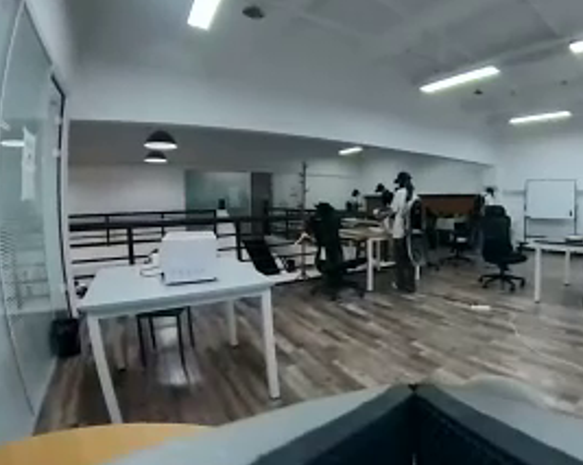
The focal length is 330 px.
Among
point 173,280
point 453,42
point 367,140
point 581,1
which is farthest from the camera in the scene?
point 367,140

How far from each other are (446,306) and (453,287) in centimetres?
82.8

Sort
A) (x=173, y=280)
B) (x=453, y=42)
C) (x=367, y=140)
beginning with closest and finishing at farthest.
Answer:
(x=173, y=280) < (x=453, y=42) < (x=367, y=140)

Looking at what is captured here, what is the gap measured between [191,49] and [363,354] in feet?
13.509

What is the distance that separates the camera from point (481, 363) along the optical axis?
6.710 feet

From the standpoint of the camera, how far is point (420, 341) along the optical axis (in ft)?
8.513

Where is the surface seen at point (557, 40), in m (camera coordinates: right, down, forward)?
(3.437, -2.750, 3.089)

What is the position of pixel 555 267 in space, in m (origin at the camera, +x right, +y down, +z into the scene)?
(4.503, 0.664, 4.450)

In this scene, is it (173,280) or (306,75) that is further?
(306,75)

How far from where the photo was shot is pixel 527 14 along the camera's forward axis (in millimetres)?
2900

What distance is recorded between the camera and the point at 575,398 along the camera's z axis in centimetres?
135.9

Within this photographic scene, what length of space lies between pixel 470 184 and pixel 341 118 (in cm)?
270.0

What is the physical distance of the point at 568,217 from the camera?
4492 millimetres

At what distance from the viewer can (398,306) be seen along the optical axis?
3556 millimetres

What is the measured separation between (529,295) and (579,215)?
2790mm

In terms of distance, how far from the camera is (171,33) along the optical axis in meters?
3.939

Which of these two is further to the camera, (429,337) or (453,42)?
(453,42)

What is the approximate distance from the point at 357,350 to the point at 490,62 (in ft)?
15.218

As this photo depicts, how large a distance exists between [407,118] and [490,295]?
11.413ft

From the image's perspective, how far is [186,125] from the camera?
421.5 cm

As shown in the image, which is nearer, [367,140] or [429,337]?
[429,337]

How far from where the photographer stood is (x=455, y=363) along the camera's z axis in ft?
6.988

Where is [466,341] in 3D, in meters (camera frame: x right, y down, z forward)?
(1.427, 0.963, 2.439)
